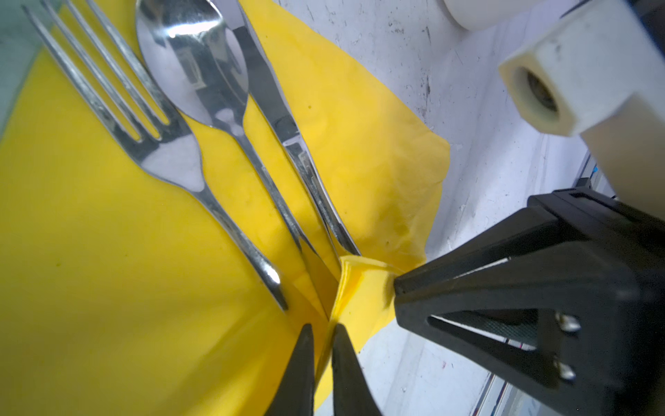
[request] Is the fork @ (167, 156) down or up from the spoon @ (188, 42), going by the image?
A: down
B: up
[reply] A: down
[request] Which horizontal direction in the frame should the gripper slide to line up with the fork @ (167, 156)?
A: left
B: right
[reply] A: left
[request] Moving the gripper left: does that take it toward the spoon @ (188, 42)?
A: Yes
B: No
[reply] A: Yes
